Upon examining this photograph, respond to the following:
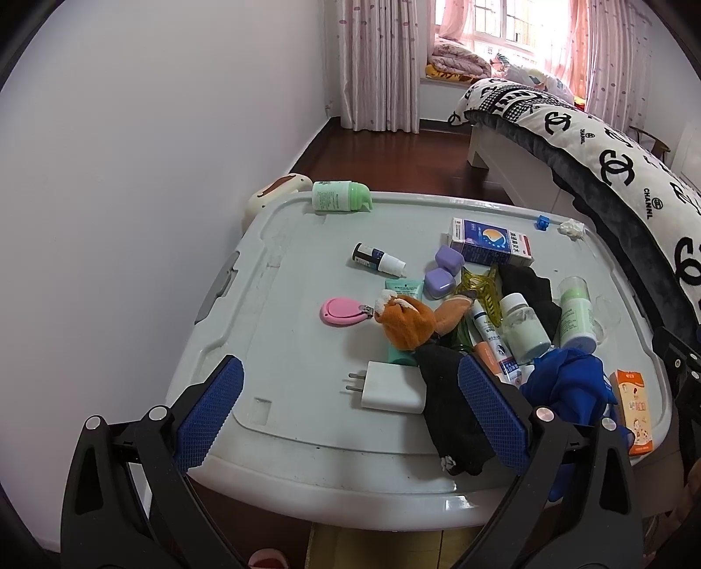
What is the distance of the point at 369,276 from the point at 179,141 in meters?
0.506

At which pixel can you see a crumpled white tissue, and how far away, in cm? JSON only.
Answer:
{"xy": [570, 228], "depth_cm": 35.8}

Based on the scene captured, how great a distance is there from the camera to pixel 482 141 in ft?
3.811

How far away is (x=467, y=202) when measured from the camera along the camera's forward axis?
1.357 ft

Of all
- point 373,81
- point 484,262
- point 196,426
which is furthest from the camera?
point 373,81

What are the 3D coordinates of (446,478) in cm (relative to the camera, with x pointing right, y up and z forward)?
(7.6, -15.8, 16.8)

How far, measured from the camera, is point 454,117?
121.0 cm

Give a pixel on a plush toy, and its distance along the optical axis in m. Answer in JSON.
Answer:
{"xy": [408, 324], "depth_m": 0.204}

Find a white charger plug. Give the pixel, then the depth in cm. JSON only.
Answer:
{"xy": [387, 388], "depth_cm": 20.6}

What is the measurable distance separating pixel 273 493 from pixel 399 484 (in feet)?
0.335

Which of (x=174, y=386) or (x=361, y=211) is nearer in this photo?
(x=174, y=386)

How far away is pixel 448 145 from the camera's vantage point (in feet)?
5.427

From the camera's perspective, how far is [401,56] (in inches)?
51.25

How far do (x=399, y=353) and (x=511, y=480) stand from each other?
0.535ft

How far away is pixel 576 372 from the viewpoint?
0.128 m

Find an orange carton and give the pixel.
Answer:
[632,409]

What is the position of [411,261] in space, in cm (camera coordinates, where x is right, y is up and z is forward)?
(7.5, 2.9, 33.6)

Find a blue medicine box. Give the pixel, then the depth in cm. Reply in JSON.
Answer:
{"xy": [490, 243], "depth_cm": 31.0}

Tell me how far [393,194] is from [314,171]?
3.594 feet

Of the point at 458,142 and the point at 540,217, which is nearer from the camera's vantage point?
the point at 540,217

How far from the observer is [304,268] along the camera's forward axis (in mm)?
335

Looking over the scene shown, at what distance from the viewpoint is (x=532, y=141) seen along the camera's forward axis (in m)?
0.568

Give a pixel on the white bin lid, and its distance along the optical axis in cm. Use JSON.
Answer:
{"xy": [306, 415], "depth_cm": 21.3}
